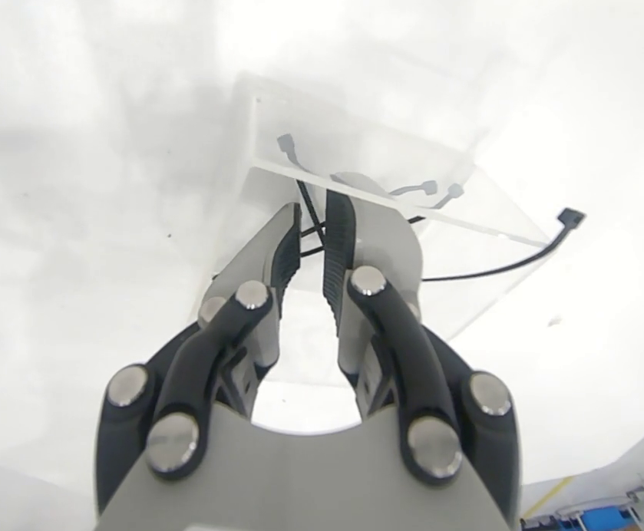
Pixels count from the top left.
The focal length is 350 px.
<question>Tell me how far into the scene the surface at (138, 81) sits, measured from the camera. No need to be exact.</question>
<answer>~9 cm</answer>
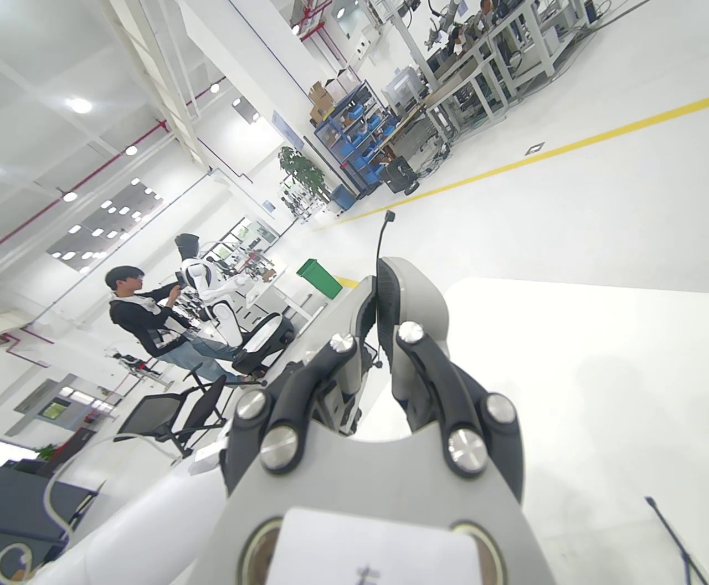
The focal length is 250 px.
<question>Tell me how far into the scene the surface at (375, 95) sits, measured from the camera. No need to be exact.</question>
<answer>~451 cm</answer>
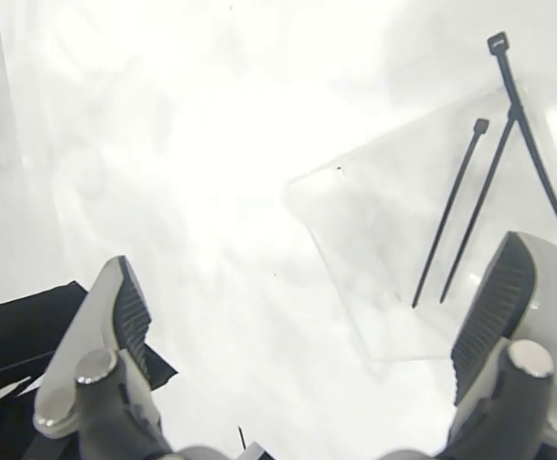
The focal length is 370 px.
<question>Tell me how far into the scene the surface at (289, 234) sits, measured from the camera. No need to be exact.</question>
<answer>~22 cm</answer>
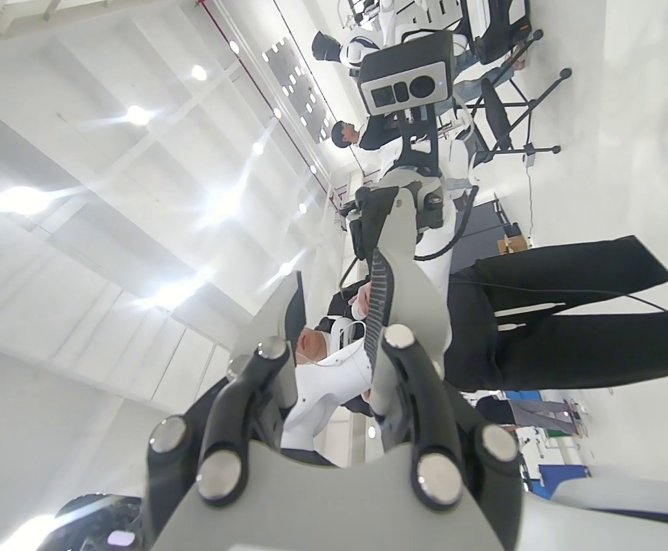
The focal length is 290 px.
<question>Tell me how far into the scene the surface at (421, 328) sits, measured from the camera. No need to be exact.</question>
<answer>~9 cm</answer>
